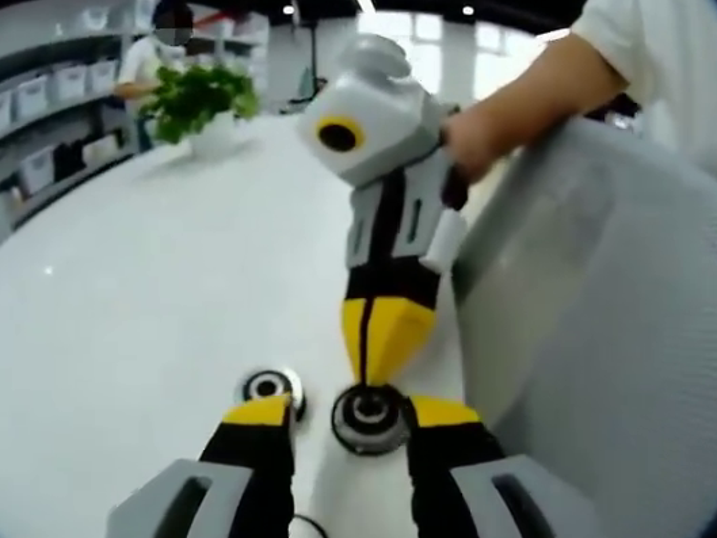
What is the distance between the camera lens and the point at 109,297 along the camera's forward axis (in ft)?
0.757

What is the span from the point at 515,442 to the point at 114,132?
3133 mm

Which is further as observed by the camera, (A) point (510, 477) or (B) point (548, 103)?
(B) point (548, 103)

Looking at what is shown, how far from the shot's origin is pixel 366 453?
0.453 feet

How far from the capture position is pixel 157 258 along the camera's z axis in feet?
0.964

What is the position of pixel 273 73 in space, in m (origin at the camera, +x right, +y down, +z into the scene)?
(-1.407, -3.305, 3.913)

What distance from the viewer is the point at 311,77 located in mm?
1732

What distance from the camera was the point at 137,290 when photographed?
244 mm

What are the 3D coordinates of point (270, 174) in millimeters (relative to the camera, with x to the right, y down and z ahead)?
(-177, -192, 542)

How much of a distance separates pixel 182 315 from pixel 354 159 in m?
0.198

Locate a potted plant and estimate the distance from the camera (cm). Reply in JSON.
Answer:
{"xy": [199, 98], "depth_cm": 56.6}

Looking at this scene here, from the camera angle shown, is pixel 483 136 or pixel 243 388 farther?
pixel 483 136

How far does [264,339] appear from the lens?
0.209 meters

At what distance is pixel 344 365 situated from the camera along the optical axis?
0.194 metres

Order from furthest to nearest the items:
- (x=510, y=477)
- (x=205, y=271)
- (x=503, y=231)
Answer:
(x=205, y=271) > (x=503, y=231) > (x=510, y=477)

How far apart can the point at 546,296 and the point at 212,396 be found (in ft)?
0.802

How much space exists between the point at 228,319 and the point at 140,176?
72.9cm

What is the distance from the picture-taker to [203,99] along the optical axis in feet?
1.880
